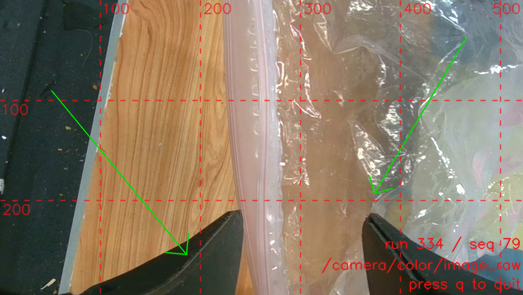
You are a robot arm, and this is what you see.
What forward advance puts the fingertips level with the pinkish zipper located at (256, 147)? 22 mm.
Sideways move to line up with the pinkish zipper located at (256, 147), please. 18 mm to the left.
